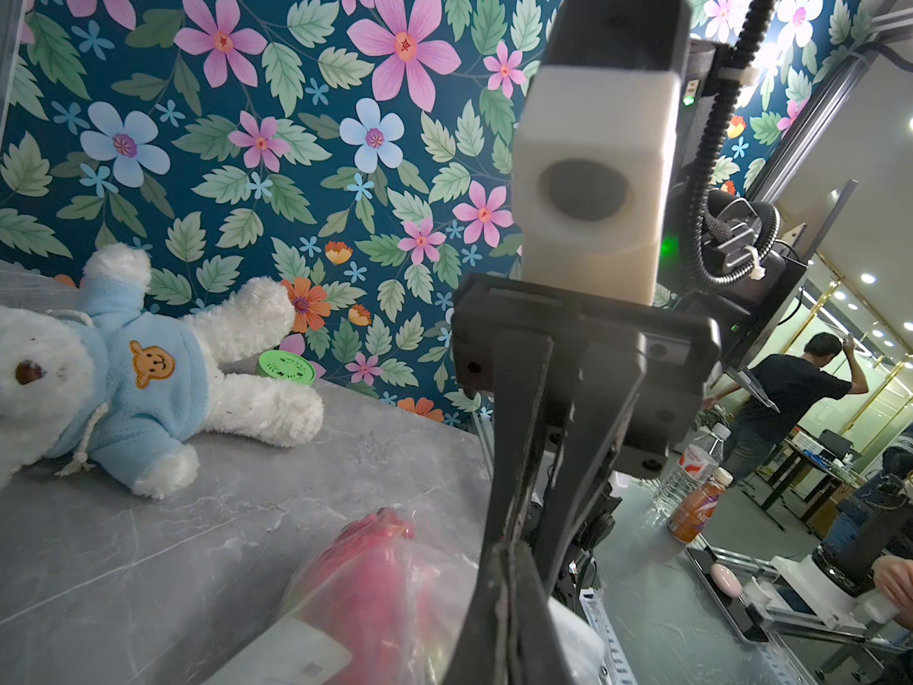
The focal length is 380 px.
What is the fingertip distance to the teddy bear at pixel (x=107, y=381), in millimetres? Looks like 393 millimetres.
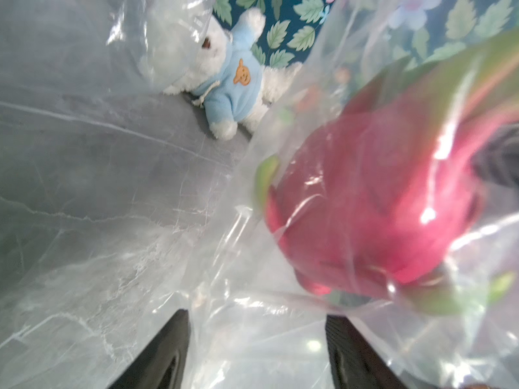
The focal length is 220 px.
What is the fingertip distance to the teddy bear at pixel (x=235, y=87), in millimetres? Looks like 351 millimetres.
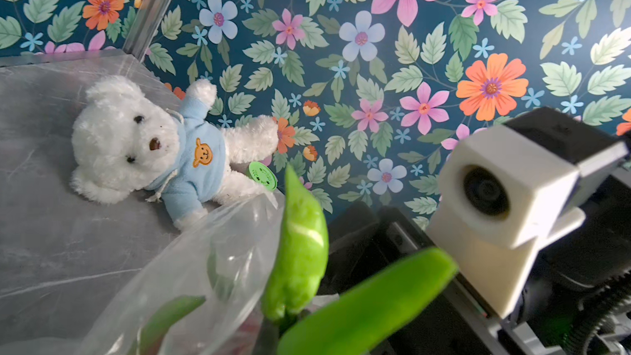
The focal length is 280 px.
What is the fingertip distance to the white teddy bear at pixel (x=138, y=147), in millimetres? Looks like 304 millimetres.
